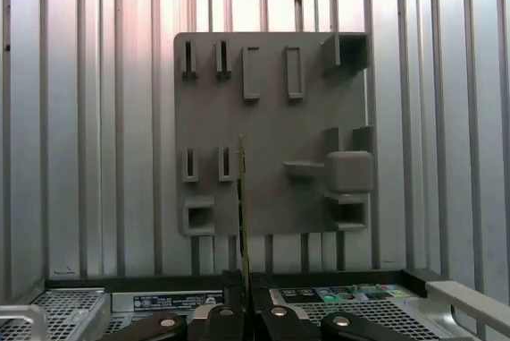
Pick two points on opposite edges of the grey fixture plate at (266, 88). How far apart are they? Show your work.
Real size ≈ 21.4 cm
Edge pixels: (270, 33), (273, 232)
Size in the image = √((273 - 270)² + (232 - 33)²) = 199 px
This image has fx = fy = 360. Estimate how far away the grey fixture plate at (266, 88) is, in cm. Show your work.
Distance from the camera = focal length · real size / size in the image = 360 · 21.4 / 199 = 38.7 cm
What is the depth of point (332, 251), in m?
0.386
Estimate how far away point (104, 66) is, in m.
0.380
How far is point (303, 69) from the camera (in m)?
0.370
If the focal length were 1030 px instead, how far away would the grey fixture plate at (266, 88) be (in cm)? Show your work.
Distance from the camera = focal length · real size / size in the image = 1030 · 21.4 / 199 = 110.8 cm
